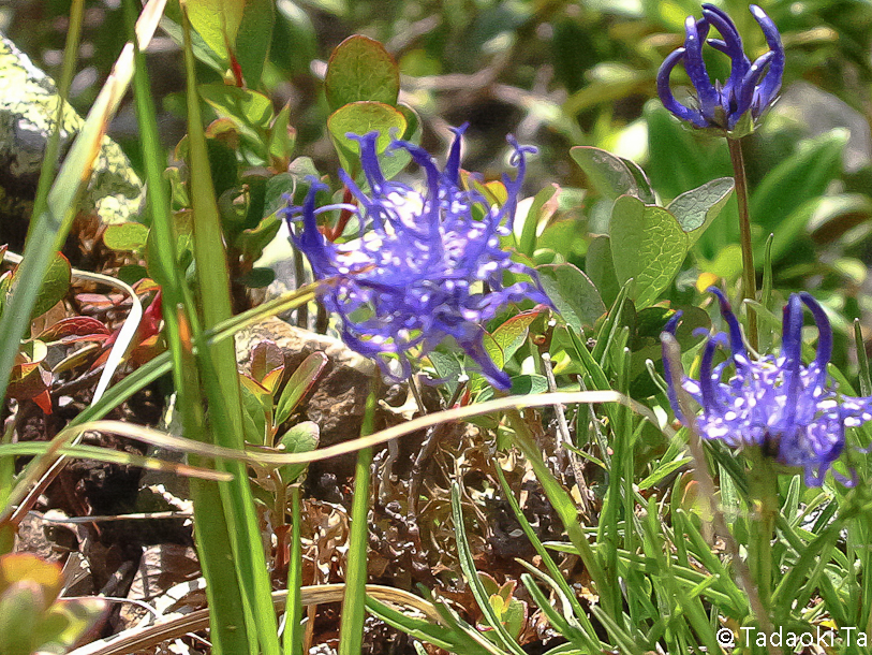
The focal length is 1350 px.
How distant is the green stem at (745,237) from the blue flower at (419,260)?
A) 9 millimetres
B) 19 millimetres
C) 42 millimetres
C
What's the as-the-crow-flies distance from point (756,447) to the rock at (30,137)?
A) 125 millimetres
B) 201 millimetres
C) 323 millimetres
A
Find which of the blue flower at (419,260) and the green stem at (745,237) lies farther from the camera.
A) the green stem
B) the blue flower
A
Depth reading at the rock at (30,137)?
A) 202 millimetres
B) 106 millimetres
A
